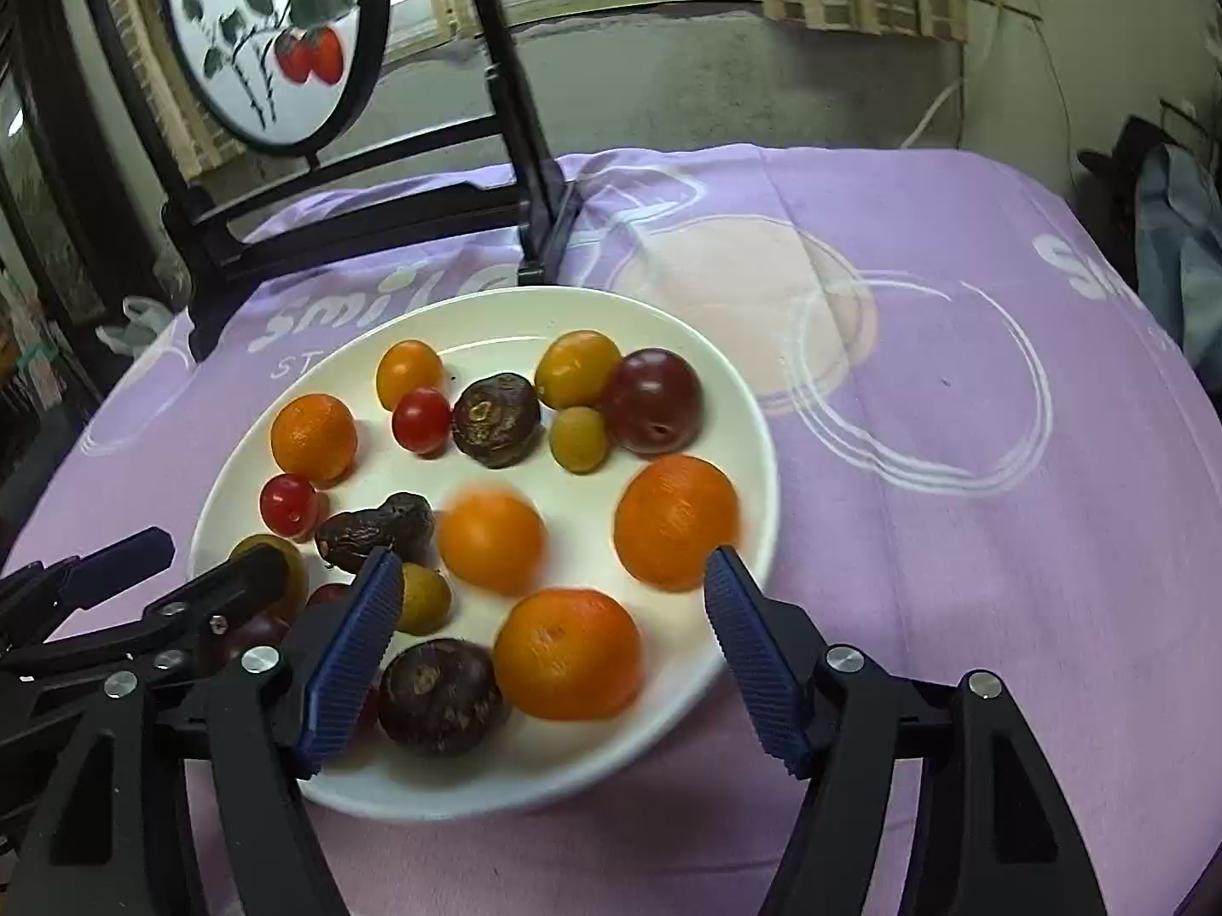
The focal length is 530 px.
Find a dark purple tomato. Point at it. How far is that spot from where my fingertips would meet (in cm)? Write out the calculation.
Where the fingertips would meet: pixel (560, 564), depth: about 12.9 cm
Dark purple tomato: pixel (654, 397), depth: about 19.7 cm
Forward = object depth - fingertip depth = 19.7 - 12.9 = 6.8 cm
Right of the fingertips: about 3.6 cm
Down from the fingertips: about -4.5 cm
Distance = sqrt(forward^2 + right^2 + down^2) = sqrt(6.8^2 + 3.6^2 + (-4.5)^2) = 8.9 cm
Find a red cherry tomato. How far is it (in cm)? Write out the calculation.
Pixel: (422, 417)
Opposite edges: (421, 387), (421, 454)
Size in pixels = 454 - 387 = 67 px
True size: about 3.1 cm
Distance from the camera = focal length * true size / size in pixels = 530 * 3.1 / 67 = 24.5 cm
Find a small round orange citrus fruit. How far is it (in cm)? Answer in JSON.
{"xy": [569, 648], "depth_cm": 13.5}
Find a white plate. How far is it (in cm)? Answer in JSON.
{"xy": [531, 763], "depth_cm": 13.1}
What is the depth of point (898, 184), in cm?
31.0
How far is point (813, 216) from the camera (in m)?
0.303
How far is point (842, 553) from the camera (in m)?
0.167
